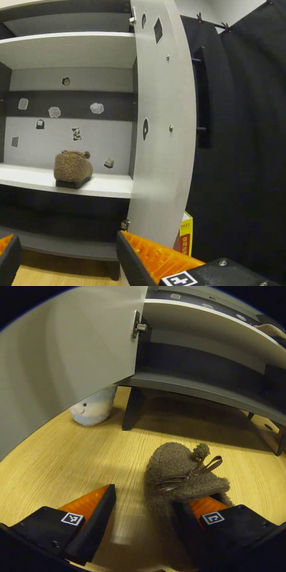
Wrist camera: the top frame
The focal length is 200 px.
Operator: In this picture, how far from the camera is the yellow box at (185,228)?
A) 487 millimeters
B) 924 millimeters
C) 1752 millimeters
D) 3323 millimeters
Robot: A
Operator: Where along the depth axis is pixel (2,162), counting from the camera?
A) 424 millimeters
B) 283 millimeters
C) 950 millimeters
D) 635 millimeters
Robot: D
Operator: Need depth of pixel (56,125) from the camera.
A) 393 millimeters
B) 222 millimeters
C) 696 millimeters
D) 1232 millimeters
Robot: C
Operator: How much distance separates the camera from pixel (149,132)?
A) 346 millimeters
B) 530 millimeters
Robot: A
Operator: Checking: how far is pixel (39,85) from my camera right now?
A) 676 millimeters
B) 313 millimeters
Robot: A
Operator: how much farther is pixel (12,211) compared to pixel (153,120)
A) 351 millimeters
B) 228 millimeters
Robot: B
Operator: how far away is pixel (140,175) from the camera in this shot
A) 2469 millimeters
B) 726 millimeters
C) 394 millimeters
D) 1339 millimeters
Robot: C
